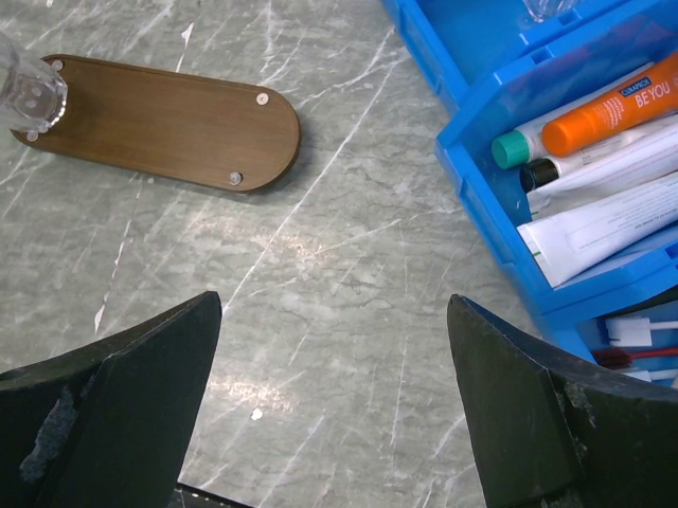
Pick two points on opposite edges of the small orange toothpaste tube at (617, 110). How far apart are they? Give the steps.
Actual span ≈ 3.1 cm
Edge pixels: (607, 93), (627, 128)
Span in the image = √((627 − 607)² + (128 − 93)²) = 40 px
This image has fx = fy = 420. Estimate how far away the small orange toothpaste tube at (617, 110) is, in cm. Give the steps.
Depth = focal length × actual span / span in the image = 420 × 3.1 / 40 = 32.5 cm
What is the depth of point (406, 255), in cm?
36.3
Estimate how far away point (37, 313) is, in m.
0.401
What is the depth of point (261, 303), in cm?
37.3
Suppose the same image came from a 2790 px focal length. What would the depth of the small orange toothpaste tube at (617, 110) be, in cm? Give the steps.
Depth = focal length × actual span / span in the image = 2790 × 3.1 / 40 = 216.2 cm
